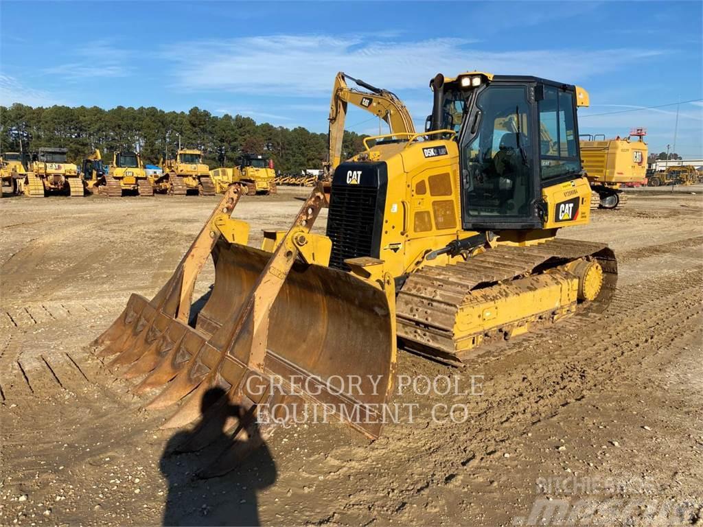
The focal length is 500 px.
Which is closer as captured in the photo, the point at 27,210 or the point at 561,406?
the point at 561,406

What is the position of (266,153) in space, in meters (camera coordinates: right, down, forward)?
(-12.45, -16.18, 73.81)

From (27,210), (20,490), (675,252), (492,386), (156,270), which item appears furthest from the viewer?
(27,210)

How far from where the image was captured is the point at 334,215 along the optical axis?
5211 mm

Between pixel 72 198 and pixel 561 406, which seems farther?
pixel 72 198

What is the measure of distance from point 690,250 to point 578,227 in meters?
4.22

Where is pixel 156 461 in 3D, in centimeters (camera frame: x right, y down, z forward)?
(-133, 135, 342)

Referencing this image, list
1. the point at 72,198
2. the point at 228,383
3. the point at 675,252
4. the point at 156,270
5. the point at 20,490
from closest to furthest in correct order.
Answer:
the point at 20,490, the point at 228,383, the point at 156,270, the point at 675,252, the point at 72,198

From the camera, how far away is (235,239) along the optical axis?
5344 millimetres

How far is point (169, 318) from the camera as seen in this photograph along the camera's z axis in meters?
4.83

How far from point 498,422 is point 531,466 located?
61 centimetres

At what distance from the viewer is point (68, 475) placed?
3.26 meters

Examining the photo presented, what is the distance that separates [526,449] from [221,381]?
231 cm

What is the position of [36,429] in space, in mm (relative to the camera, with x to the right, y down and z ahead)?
(-2400, 1264, 3832)

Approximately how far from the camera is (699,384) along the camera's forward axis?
15.5ft

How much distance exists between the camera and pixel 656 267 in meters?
10.4

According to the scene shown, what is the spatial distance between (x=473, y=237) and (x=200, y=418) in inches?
133

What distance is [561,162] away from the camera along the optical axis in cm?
612

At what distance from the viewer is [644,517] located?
9.61ft

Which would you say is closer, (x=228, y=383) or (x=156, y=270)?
(x=228, y=383)

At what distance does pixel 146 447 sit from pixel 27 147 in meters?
77.7

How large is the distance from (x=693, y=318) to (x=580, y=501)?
4913 millimetres

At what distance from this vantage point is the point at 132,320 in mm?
5281
